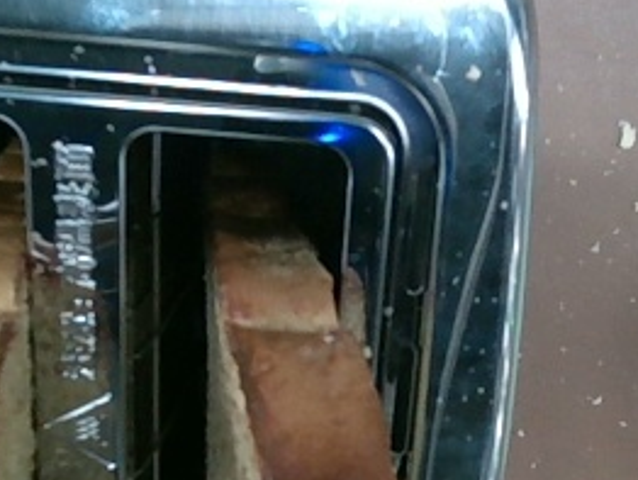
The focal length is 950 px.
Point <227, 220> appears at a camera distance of 16.6 cm.
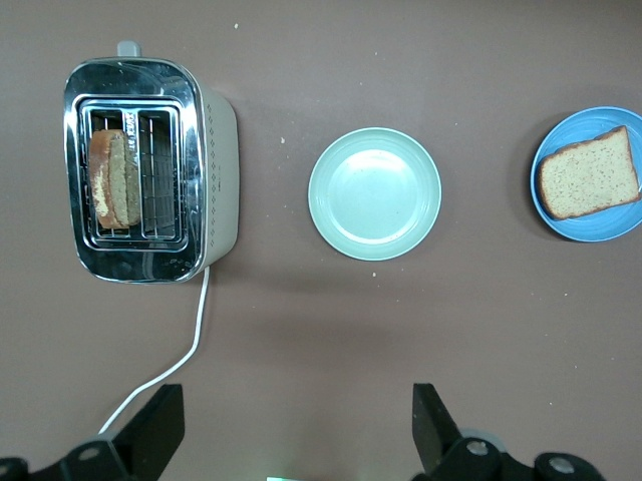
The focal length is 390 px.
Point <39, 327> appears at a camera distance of 64.9 cm.
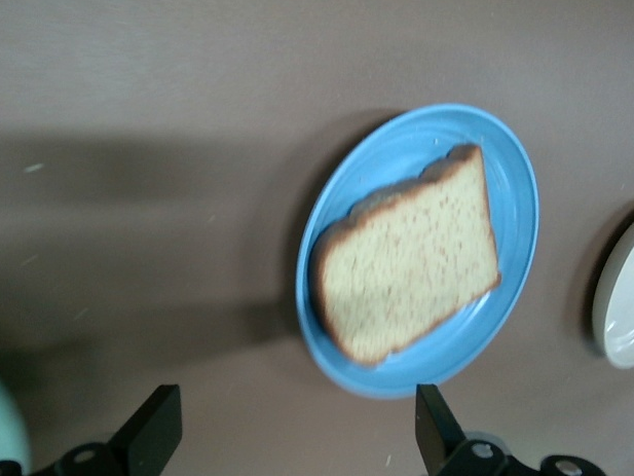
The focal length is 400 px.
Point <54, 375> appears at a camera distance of 19.8 cm.
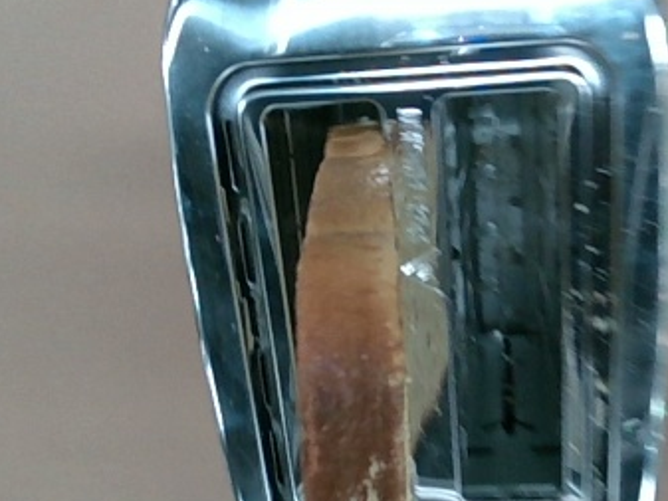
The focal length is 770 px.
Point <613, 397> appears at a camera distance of 23.8 cm.
